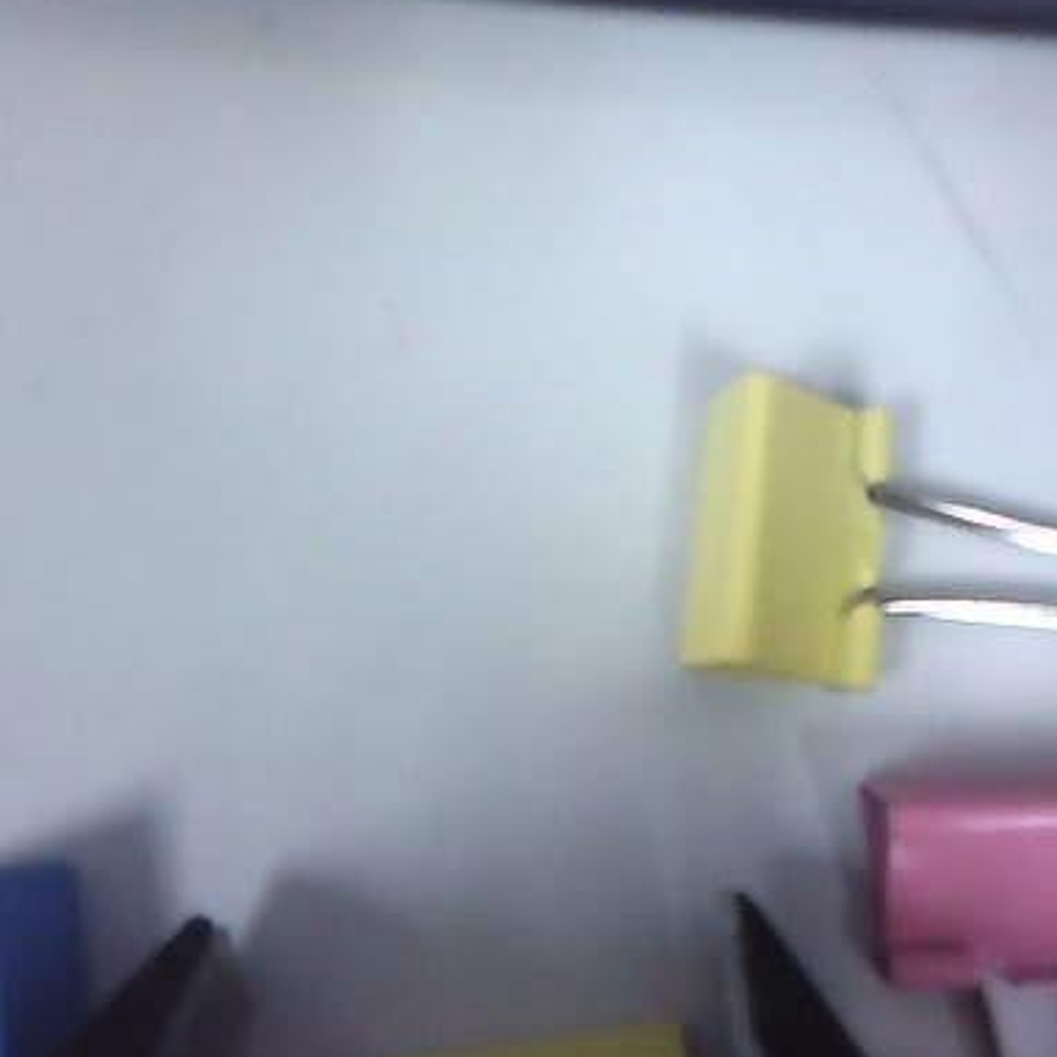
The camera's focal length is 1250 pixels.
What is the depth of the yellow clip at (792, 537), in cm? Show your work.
Real size ≈ 2.4 cm
Edge pixels: (777, 674), (810, 391)
Apparent size = sqrt((810 - 777)^2 + (674 - 391)^2) = 285 px
Distance from the camera = focal length * real size / apparent size = 1250 * 2.4 / 285 = 10.5 cm
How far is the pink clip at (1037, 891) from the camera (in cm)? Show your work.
Real size ≈ 1.4 cm
Edge pixels: (1037, 781), (1037, 980)
Apparent size = 980 - 781 = 199 px
Distance from the camera = focal length * real size / apparent size = 1250 * 1.4 / 199 = 8.8 cm
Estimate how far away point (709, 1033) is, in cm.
9.8
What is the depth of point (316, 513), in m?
0.108
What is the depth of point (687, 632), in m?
0.103
